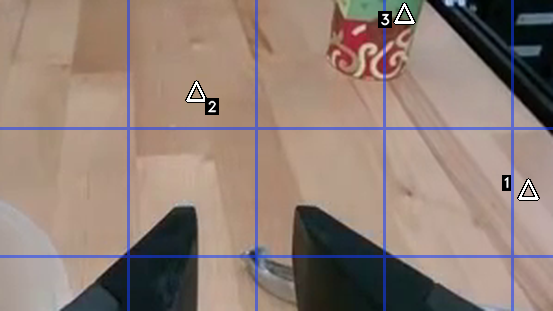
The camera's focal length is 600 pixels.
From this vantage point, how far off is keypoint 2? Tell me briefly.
The camera is 426 mm from keypoint 2.

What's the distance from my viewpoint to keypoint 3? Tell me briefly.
That's 437 mm.

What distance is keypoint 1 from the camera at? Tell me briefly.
The camera is 383 mm from keypoint 1.

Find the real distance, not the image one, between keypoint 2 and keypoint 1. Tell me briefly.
About 220 mm.

